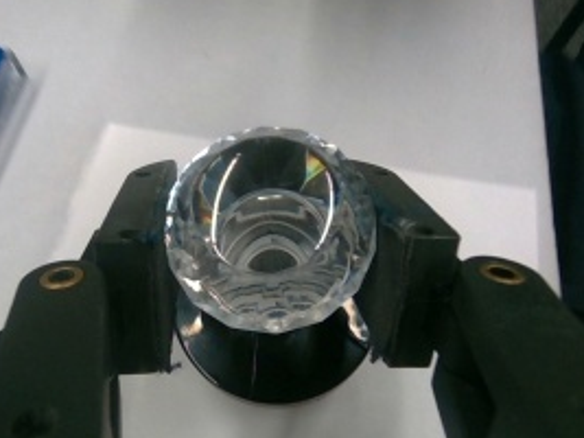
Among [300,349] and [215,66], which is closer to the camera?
[300,349]

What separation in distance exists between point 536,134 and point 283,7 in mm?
107

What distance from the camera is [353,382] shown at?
0.449 feet

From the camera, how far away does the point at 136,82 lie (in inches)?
6.99

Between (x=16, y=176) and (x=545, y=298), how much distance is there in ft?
0.528

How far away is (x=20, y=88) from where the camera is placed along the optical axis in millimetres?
172

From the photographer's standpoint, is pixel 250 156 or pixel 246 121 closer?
pixel 250 156

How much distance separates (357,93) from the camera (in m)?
0.180

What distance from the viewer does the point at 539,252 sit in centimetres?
15.7

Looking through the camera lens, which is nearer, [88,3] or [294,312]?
[294,312]

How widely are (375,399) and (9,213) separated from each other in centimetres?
13.1

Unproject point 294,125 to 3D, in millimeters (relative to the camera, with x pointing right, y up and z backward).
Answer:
(0, 33, -173)

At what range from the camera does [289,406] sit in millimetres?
133

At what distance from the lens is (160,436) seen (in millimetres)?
127

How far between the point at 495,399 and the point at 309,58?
0.493ft

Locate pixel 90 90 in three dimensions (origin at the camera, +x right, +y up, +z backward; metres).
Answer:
(-0.077, 0.049, -0.175)

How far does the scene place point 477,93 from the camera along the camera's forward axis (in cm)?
18.3
